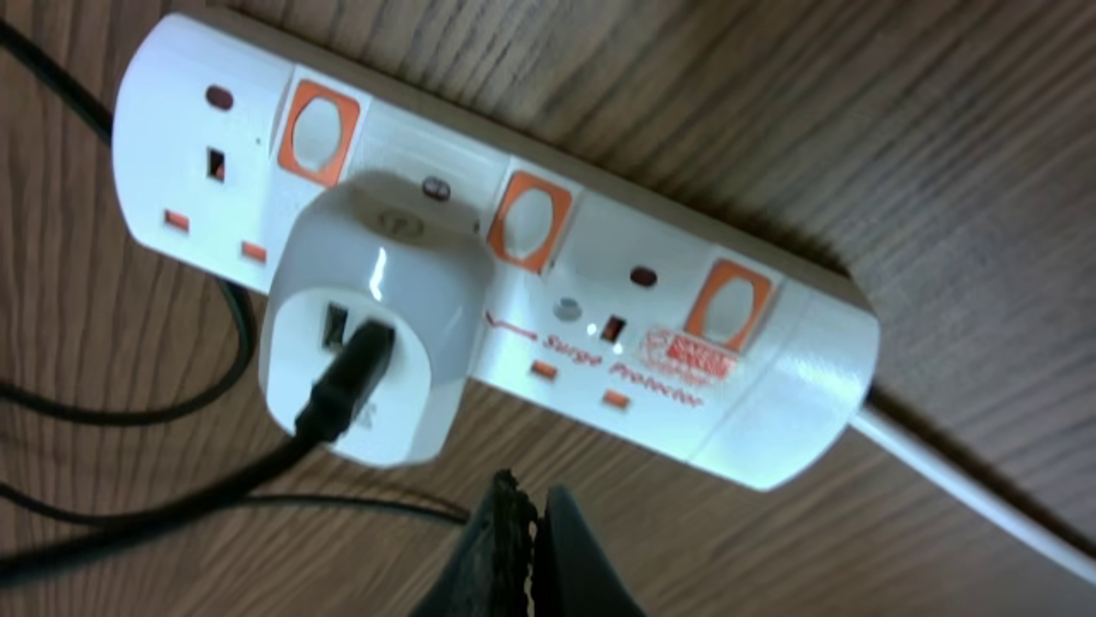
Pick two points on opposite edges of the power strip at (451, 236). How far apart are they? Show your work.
Physical size ≈ 20.1 cm
Endpoints: (118, 100), (860, 404)
Apparent size = √((860 − 118)² + (404 − 100)²) = 802 px
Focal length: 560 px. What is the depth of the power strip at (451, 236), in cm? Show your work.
Distance = focal length × physical size / apparent size = 560 × 20.1 / 802 = 14.0 cm
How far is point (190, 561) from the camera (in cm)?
30.3
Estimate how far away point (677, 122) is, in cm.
14.0
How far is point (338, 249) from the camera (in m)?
0.109
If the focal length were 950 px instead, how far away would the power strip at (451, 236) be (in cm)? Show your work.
Distance = focal length × physical size / apparent size = 950 × 20.1 / 802 = 23.8 cm
